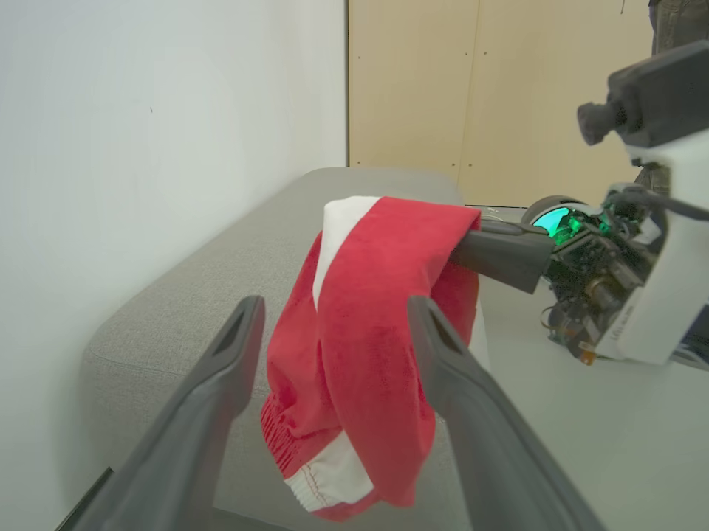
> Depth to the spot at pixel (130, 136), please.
57.2 cm
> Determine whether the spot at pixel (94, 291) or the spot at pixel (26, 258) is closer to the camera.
the spot at pixel (26, 258)
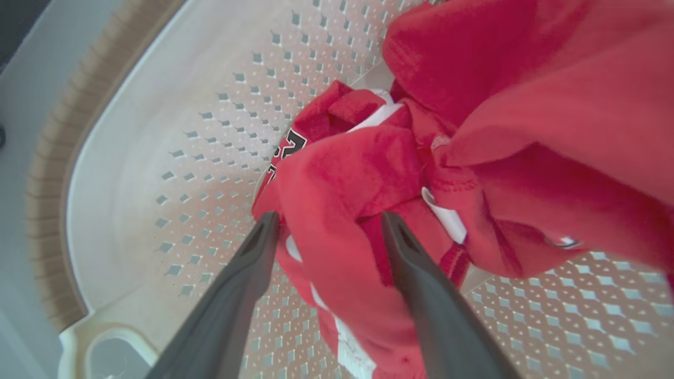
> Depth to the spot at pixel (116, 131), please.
11.0 cm
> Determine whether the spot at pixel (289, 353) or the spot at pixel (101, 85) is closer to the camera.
the spot at pixel (101, 85)
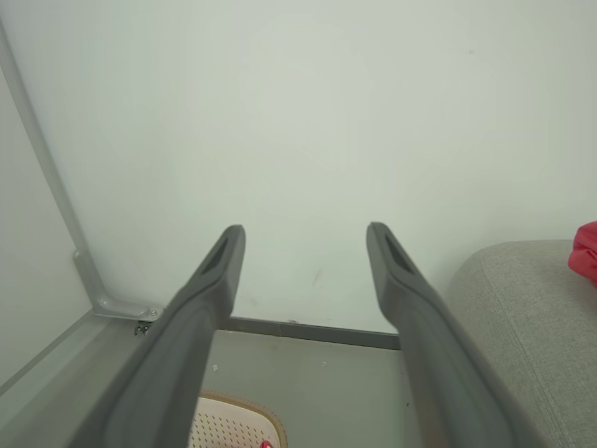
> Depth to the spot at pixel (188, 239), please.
70.9 cm
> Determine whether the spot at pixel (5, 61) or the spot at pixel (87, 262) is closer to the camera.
the spot at pixel (5, 61)
